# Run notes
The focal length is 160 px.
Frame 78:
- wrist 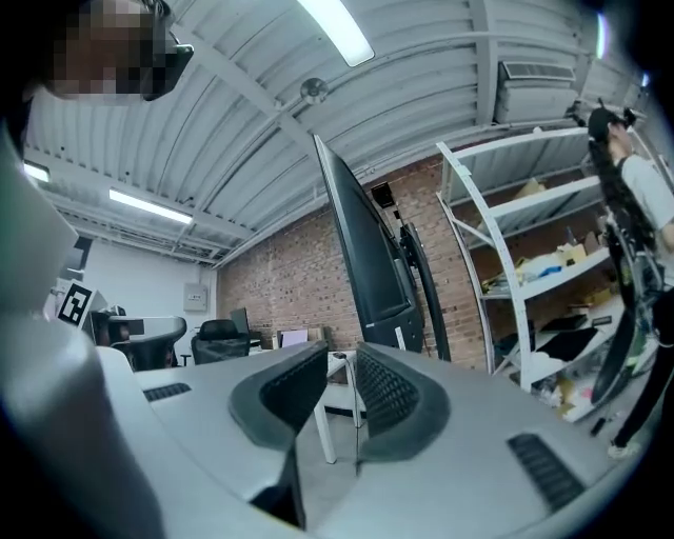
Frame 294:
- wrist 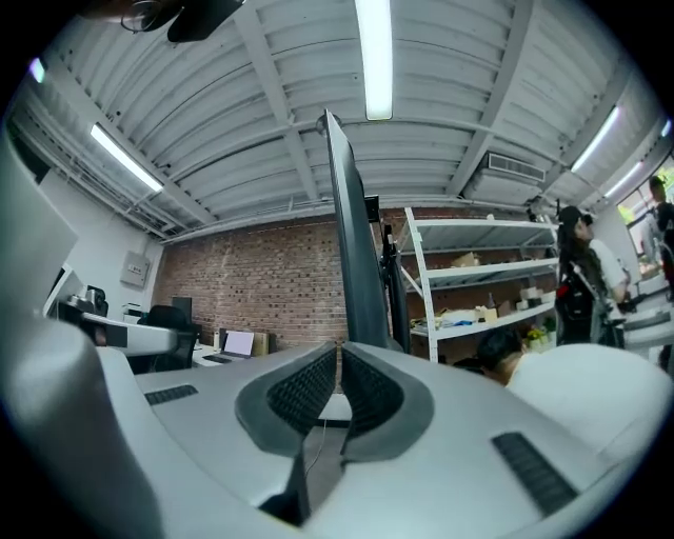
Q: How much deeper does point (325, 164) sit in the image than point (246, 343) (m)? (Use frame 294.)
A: 0.38 meters.
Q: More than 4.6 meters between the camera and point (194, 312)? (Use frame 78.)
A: No.
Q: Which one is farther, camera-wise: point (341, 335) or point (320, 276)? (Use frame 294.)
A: Point (320, 276).
